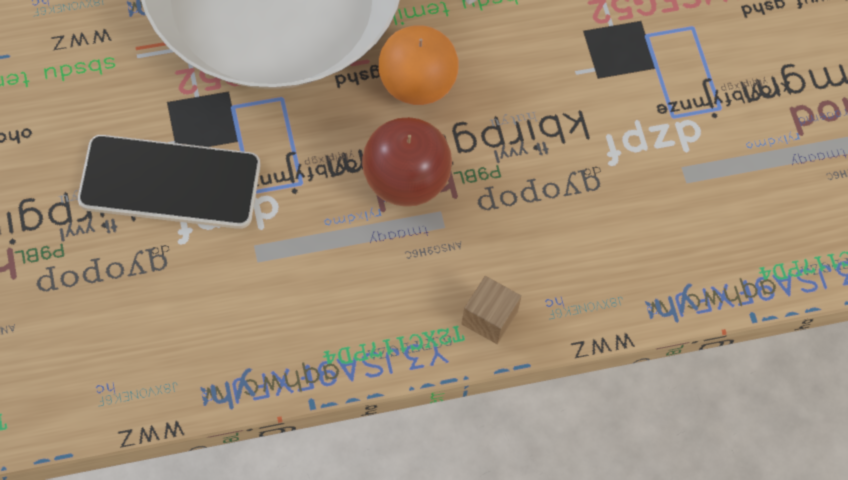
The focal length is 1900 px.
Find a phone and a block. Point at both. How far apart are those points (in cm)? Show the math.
Phone: pixel (169, 181), depth: about 166.6 cm
Block: pixel (491, 309), depth: about 159.8 cm
Difference across the image: about 30.1 cm
Depth difference = 166.6 - 159.8 = 6.8 cm
Distance = sqrt(difference across the image^2 + depth difference^2) = sqrt(30.1^2 + 6.8^2) = 30.9 cm
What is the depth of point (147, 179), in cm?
166.6
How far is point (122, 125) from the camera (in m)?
1.697
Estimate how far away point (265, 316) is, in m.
1.623
